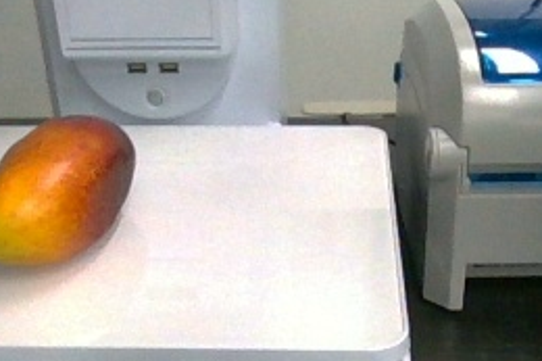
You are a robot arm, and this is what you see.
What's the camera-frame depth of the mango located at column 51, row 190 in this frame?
I'd say 15.6in.

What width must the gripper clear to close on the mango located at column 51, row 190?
2.3in wide.

